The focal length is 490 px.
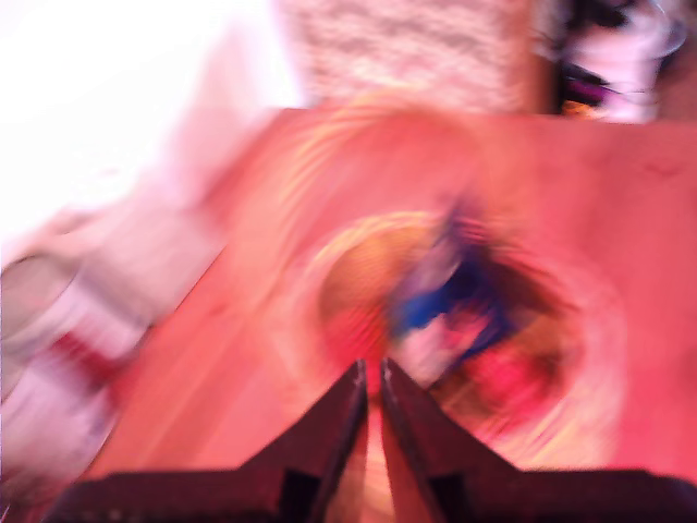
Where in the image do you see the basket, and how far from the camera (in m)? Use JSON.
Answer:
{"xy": [327, 218], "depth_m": 0.564}

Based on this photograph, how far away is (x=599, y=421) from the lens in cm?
34.8

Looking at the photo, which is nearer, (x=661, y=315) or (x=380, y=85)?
(x=661, y=315)

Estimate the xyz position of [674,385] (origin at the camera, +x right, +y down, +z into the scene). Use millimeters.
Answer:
(224, 83, 347)

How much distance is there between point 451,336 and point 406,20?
0.396 m

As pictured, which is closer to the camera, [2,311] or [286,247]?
[2,311]

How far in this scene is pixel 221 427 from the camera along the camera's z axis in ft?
1.432

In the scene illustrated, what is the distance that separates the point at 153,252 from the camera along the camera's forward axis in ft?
1.686

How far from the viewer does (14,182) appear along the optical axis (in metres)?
0.482

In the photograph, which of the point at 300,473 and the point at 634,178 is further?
the point at 634,178

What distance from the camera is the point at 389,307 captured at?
41.8 centimetres

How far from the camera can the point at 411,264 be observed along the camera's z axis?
0.391 meters

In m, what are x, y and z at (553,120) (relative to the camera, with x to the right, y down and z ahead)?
(0.219, -0.163, 0.547)

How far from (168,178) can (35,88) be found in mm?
176

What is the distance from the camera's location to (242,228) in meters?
0.600

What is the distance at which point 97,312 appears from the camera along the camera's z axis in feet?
1.587

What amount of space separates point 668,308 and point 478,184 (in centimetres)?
21.6

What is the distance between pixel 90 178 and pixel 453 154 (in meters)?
0.403
